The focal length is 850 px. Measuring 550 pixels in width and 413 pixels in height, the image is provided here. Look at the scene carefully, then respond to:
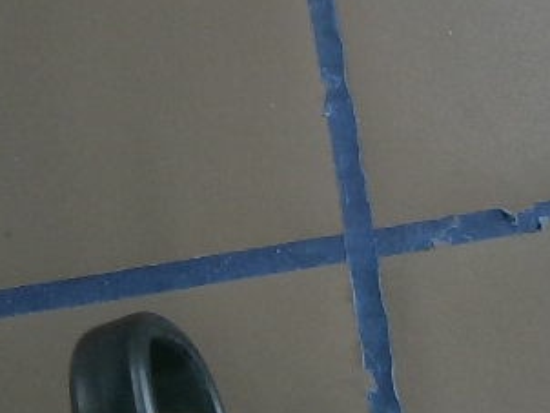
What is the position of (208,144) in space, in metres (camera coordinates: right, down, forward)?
(-0.023, -0.022, 0.303)

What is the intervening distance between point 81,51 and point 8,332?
10.6 centimetres

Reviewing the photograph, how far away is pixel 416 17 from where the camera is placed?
0.996 ft

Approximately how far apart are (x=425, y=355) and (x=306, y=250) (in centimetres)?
5.2

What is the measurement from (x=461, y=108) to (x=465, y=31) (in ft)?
0.10

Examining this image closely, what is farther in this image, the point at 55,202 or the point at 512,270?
the point at 55,202

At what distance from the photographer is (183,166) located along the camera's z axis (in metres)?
0.30

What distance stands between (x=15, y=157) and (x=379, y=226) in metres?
0.14

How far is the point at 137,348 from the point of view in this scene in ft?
0.70

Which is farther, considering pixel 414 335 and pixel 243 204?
pixel 243 204

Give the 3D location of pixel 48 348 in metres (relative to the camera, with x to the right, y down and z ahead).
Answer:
(-0.074, 0.047, 0.289)

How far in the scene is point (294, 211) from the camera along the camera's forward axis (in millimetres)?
288

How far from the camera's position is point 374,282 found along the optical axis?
0.901 feet

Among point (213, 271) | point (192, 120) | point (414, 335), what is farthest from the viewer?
point (192, 120)

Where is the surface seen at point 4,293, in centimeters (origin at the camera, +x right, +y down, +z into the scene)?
(-9.1, 3.0, 29.8)

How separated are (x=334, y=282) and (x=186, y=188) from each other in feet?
0.21

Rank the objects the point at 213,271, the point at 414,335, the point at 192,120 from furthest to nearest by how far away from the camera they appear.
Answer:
the point at 192,120 → the point at 213,271 → the point at 414,335

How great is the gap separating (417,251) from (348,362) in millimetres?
43

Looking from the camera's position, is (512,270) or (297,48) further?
(297,48)

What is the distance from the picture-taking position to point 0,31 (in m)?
0.34

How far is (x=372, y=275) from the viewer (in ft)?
0.90

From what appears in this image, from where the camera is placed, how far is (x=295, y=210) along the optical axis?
288 millimetres

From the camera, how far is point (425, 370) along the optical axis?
0.26 meters
